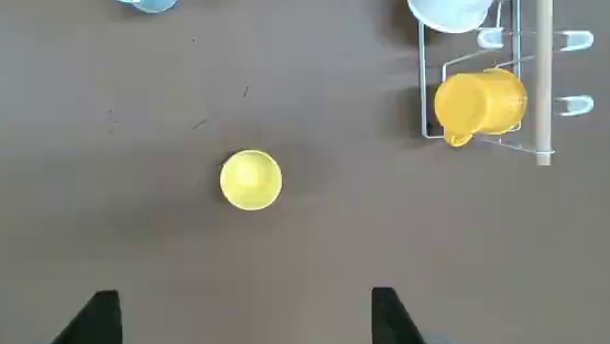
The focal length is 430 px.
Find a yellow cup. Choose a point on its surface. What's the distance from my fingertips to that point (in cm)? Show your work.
Where the fingertips would meet: at (250, 290), depth: about 15.6 cm
Yellow cup: at (474, 103), depth: about 44.3 cm
Forward = object depth - fingertip depth = 44.3 - 15.6 = 28.7 cm
Right of the fingertips: about 21.8 cm
Down from the fingertips: about -9.4 cm
Distance = sqrt(forward^2 + right^2 + down^2) = sqrt(28.7^2 + 21.8^2 + (-9.4)^2) = 37.2 cm
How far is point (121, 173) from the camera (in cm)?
61.2
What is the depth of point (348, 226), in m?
0.623
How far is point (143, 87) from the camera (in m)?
0.593
